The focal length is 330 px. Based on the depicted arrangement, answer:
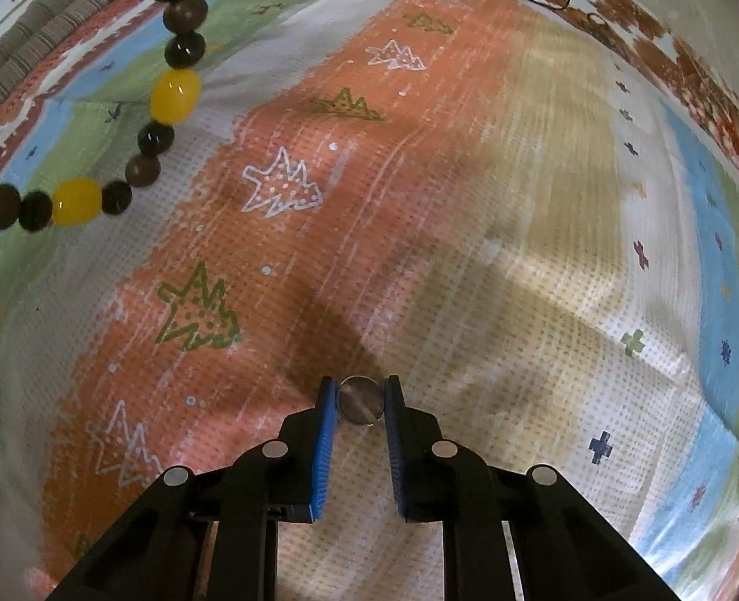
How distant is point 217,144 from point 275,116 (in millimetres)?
34

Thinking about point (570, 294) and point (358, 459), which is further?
point (570, 294)

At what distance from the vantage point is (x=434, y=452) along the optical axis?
0.08 metres

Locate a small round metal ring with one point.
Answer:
[361, 400]

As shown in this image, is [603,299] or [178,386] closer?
[178,386]

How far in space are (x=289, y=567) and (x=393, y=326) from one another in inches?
4.34

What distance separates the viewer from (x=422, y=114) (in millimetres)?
158

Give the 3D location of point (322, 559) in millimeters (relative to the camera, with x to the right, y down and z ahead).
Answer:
(-18, 102, 98)

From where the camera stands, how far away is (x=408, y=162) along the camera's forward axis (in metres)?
0.15

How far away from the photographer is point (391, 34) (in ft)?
0.60

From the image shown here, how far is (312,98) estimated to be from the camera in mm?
157

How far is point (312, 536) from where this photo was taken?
101 mm

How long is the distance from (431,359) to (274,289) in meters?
0.07

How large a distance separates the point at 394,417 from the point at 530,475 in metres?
0.04

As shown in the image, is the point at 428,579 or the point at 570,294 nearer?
the point at 428,579

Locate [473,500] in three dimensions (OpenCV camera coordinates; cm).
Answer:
(2.3, 4.3, 5.9)

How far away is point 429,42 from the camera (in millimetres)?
183

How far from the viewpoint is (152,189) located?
132 millimetres
